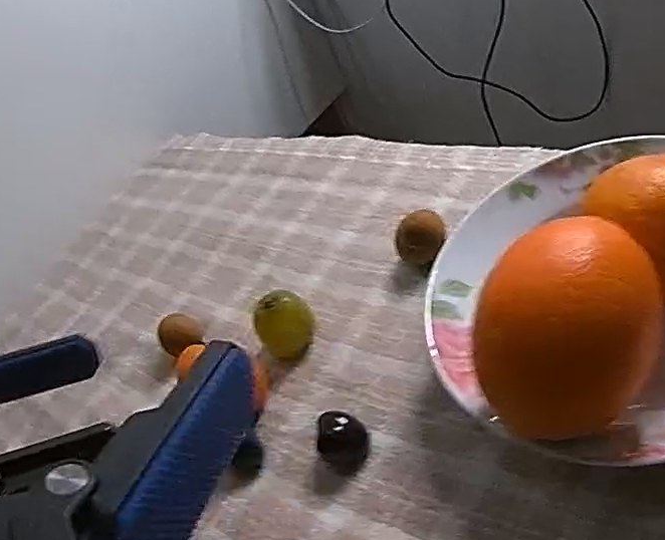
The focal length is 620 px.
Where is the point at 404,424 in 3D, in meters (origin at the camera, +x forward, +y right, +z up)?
(0.273, 0.030, -0.070)

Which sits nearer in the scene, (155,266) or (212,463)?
(212,463)

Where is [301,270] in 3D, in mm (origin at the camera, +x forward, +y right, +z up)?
(380, -19, 0)

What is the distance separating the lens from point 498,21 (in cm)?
59.8

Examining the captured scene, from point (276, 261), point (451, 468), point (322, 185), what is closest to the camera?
point (451, 468)

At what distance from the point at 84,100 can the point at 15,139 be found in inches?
3.32

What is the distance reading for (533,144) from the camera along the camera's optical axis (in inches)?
27.37

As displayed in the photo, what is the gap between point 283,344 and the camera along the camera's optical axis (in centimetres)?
32.3

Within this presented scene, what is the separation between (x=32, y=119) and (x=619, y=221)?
20.56 inches

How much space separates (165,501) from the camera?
0.281 feet

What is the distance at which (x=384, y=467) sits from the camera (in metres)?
0.261

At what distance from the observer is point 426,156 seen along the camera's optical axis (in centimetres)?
41.3

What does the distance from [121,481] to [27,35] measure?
0.554 m

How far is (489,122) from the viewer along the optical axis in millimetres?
706

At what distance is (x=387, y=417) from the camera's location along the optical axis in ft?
0.915

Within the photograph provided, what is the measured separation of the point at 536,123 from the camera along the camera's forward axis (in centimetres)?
67.5

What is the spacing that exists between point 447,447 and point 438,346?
4.5 cm

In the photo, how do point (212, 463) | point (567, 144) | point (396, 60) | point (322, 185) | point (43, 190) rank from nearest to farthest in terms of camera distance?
point (212, 463) → point (322, 185) → point (43, 190) → point (567, 144) → point (396, 60)

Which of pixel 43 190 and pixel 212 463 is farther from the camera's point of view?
pixel 43 190

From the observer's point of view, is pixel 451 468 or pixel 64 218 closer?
pixel 451 468

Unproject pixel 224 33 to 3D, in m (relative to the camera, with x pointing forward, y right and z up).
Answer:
(0.677, -0.135, 0.266)

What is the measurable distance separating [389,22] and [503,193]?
0.469 m

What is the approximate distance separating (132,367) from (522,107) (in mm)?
513
